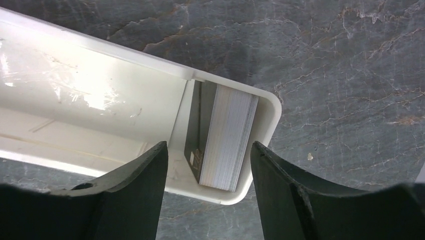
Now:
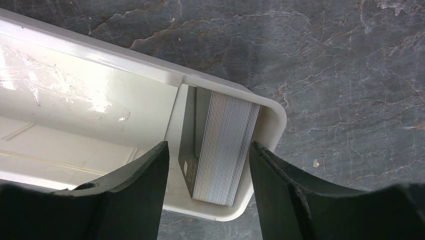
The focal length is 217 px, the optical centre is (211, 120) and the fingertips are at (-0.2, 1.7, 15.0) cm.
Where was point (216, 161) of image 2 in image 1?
[220, 149]
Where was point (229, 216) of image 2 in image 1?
[233, 200]
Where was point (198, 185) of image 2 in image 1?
[204, 172]
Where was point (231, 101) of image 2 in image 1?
[234, 94]
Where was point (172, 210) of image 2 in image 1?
[181, 194]
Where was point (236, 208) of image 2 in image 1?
[238, 193]
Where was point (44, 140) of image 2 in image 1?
[65, 133]
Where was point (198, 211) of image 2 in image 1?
[204, 195]
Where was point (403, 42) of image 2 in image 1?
[381, 46]
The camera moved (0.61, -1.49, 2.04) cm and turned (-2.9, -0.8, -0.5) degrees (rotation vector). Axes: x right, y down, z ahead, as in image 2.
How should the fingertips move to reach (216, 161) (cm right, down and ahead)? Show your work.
In image 1: (220, 149)
Lens distortion: small
Without the rotation = (220, 149) rotated by (2.9, 0.8, 0.5) degrees = (223, 138)
Disparity in y = 138 - 161 = -23 px
Pixels from centre = 138 - 120 = 18 px
Depth = (focal length * move down - pixels from centre * move ahead) / disparity = (217 * (-1.49) - 18 * 2.04) / (-23) = (-323.33 - 36.72) / (-23) = -360.05 / (-23) = 15.7 cm
Right of the camera = (x - centre x) * depth / focal length = (216 - 211) * 15.7 / 217 = 0.4 cm
Down from the camera = (y - centre y) * depth / focal length = (161 - 120) * 15.7 / 217 = 3.0 cm
Offset = (right, down, depth) - fingertips = (0.4, 3.0, 15.7) - (-0.2, 1.7, 15.0) = (0.6, 1.3, 0.7) cm
Would closing now pinch that exact spot? maybe
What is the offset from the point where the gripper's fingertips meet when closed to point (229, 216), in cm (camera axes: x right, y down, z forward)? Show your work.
In image 1: (233, 200)
Lens distortion: small
Without the rotation = (233, 200) rotated by (2.9, 0.8, 0.5) degrees = (235, 188)
Disparity in y = 188 - 216 = -28 px
Pixels from centre = 188 - 120 = 68 px
Depth = (focal length * move down - pixels from centre * move ahead) / disparity = (217 * (-1.49) - 68 * 2.04) / (-28) = (-323.33 - 138.72) / (-28) = -462.05 / (-28) = 16.5 cm
Right of the camera = (x - centre x) * depth / focal length = (229 - 211) * 16.5 / 217 = 1.4 cm
Down from the camera = (y - centre y) * depth / focal length = (216 - 120) * 16.5 / 217 = 7.3 cm
Offset = (right, down, depth) - fingertips = (1.4, 7.3, 16.5) - (-0.2, 1.7, 15.0) = (1.6, 5.6, 1.5) cm
Would closing now pinch that exact spot? no
